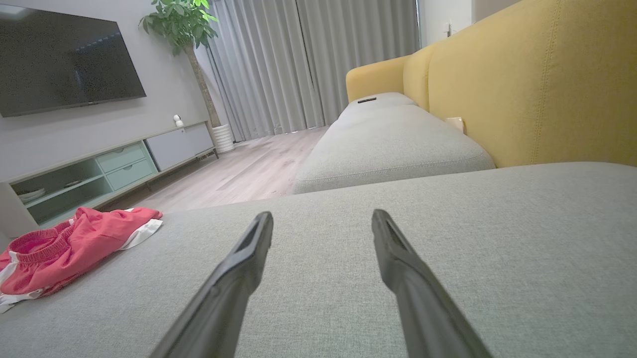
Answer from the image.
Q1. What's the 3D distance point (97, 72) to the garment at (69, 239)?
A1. 2.6 m

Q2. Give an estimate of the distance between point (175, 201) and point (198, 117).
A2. 2.0 m

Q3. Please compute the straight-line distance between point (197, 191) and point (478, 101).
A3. 2.0 m

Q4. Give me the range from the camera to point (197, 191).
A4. 2.1 m

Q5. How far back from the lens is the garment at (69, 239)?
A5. 0.4 m

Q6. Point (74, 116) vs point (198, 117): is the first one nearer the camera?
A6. yes

